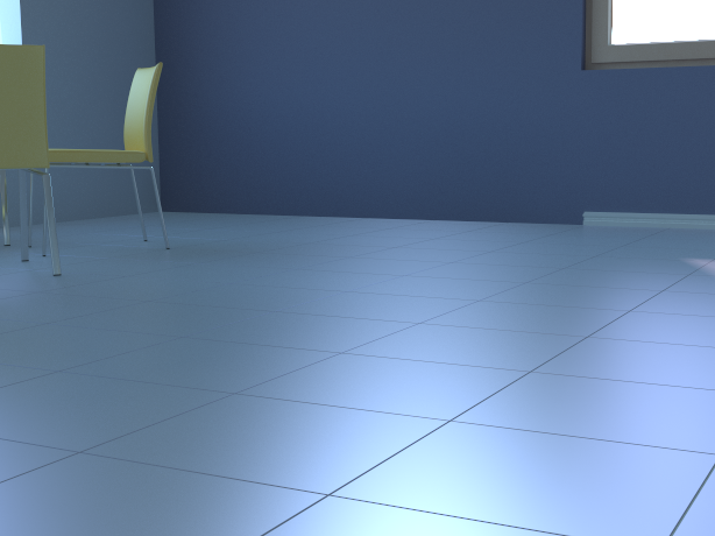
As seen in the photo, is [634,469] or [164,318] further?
[164,318]

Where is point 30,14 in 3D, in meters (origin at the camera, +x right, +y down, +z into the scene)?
(-1.59, -1.23, 5.08)

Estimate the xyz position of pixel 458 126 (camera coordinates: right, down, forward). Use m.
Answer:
(0.49, -0.69, 5.04)

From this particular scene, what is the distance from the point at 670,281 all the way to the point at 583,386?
1322 mm

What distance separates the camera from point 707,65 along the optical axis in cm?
444

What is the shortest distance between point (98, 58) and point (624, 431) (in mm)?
4602

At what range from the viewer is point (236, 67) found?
5.63 m

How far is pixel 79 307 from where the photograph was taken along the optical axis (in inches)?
103

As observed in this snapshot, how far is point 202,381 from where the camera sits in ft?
5.91

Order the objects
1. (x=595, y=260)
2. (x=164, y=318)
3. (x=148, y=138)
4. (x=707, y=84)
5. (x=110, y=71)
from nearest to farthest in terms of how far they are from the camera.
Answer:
(x=164, y=318)
(x=595, y=260)
(x=148, y=138)
(x=707, y=84)
(x=110, y=71)

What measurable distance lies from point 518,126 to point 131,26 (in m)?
2.26

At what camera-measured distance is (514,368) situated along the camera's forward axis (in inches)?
73.1

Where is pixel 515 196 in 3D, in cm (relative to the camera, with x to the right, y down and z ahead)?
(76, -34, 494)

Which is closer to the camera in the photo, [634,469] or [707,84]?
[634,469]

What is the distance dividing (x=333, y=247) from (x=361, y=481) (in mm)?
2705

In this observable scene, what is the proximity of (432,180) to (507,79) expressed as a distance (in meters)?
0.62

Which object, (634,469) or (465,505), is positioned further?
(634,469)

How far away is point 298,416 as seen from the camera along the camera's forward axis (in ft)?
5.13

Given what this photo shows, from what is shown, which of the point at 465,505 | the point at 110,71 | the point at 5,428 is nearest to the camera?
the point at 465,505

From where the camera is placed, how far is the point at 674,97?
14.8ft

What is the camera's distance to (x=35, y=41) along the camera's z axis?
16.8ft

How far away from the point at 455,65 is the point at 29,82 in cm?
242

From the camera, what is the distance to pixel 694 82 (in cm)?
447
